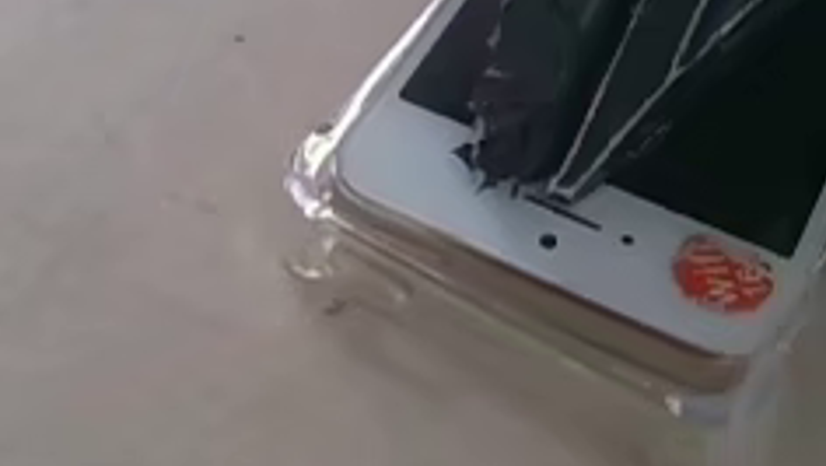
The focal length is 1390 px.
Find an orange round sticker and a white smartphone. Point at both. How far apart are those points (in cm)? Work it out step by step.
Orange round sticker: pixel (722, 275), depth: about 15.1 cm
White smartphone: pixel (628, 218), depth: about 15.5 cm
Gap across the image: about 1.1 cm
Depth gap = 15.5 - 15.1 = 0.4 cm
Straight-line distance = sqrt(gap across the image^2 + depth gap^2) = sqrt(1.1^2 + 0.4^2) = 1.2 cm
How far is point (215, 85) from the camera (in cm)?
18.1
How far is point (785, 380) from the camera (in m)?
0.148
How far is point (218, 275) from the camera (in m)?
0.160
